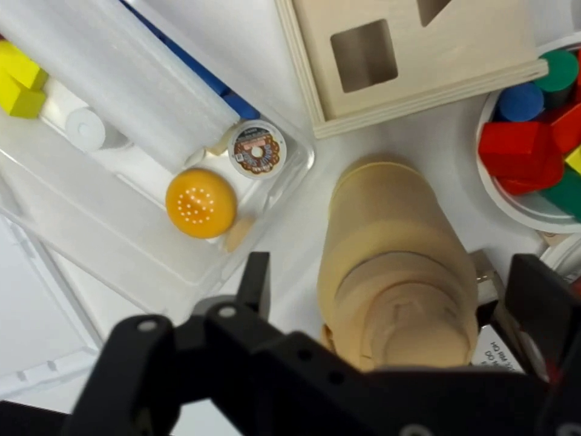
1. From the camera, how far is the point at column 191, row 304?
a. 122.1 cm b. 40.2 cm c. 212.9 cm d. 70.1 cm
b
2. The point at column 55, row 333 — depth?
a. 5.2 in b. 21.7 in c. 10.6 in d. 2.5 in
b
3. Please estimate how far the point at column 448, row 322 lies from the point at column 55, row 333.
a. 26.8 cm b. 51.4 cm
b
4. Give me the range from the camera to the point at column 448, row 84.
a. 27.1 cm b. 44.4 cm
a
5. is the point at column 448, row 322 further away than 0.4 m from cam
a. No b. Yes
a
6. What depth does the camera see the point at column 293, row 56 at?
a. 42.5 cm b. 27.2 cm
b
